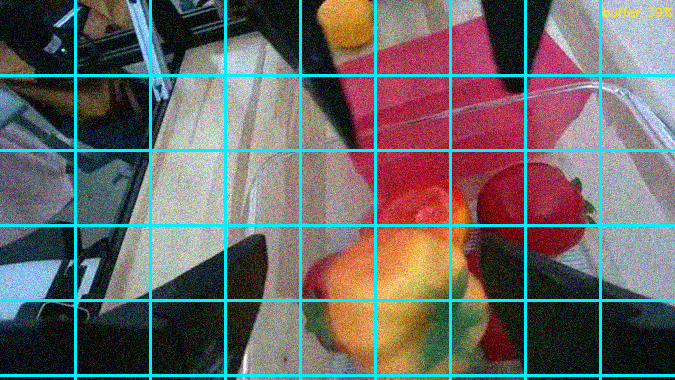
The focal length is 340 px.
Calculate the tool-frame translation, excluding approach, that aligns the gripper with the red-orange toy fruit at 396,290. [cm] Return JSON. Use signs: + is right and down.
{"right_cm": 1.4, "down_cm": 3.6}

